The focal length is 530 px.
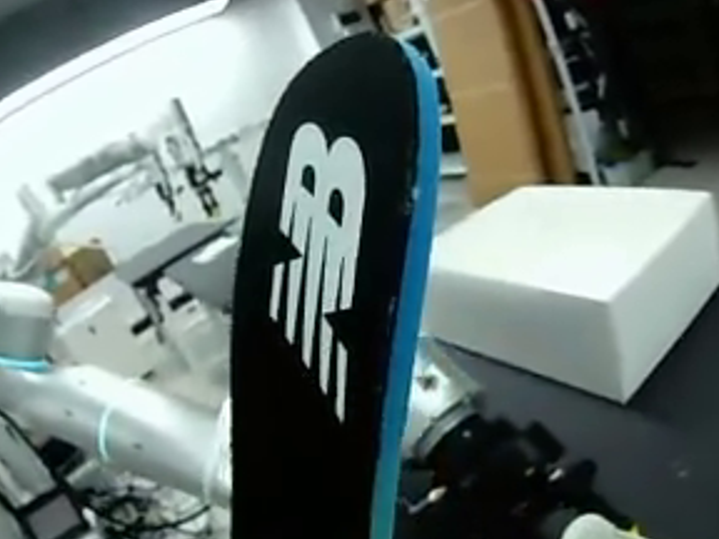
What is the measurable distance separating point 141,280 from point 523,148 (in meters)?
2.483

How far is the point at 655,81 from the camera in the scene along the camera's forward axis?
4.608 meters

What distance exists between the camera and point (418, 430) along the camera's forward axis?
0.394 m

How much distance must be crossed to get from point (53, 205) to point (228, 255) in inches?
38.32

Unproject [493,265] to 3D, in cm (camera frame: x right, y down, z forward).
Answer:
(17.1, -0.8, 66.9)

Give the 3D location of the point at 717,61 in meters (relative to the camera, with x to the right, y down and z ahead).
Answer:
(3.300, -2.143, 3.890)

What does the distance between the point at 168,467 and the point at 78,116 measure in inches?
178.30

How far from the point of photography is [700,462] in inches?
16.36

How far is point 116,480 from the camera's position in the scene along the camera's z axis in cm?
219.3

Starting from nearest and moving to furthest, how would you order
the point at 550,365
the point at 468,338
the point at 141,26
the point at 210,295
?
the point at 550,365 → the point at 468,338 → the point at 210,295 → the point at 141,26

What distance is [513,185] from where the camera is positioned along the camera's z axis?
3534 mm

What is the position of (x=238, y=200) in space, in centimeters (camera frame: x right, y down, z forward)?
(-100.7, -59.5, 435.2)

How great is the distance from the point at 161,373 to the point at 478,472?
363.4 centimetres

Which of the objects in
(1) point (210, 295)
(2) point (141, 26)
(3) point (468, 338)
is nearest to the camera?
(3) point (468, 338)

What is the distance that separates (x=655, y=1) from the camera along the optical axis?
4.148 m

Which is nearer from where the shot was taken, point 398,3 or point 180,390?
point 180,390

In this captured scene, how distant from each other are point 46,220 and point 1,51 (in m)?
3.817

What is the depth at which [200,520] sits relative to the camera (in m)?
1.727

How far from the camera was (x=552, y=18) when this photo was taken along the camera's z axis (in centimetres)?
301.4

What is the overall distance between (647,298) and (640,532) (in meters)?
0.260

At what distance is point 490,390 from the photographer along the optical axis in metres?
0.669

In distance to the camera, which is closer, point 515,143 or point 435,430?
point 435,430

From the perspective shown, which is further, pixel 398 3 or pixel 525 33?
pixel 398 3
